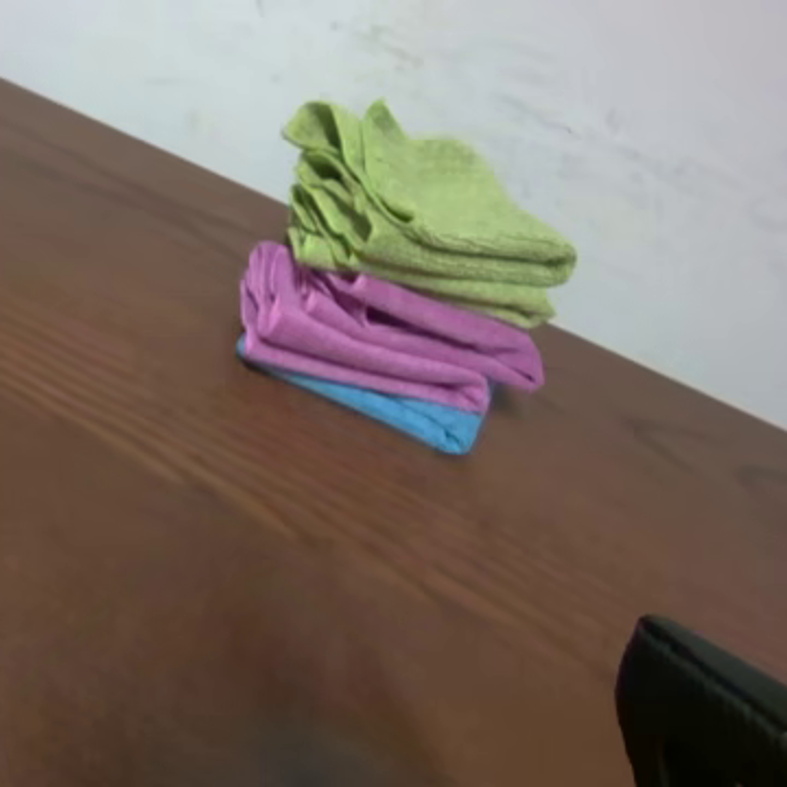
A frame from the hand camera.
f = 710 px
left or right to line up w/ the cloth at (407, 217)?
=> right
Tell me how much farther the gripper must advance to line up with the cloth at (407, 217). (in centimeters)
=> 30.6
